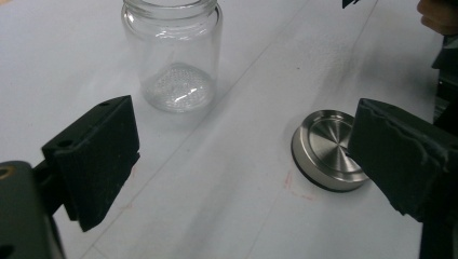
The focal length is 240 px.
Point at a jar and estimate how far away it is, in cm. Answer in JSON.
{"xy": [172, 27], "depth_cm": 16.3}
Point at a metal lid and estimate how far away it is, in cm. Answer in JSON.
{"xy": [326, 165], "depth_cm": 18.7}
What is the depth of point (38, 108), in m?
0.212
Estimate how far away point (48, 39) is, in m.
0.265
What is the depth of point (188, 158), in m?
0.199
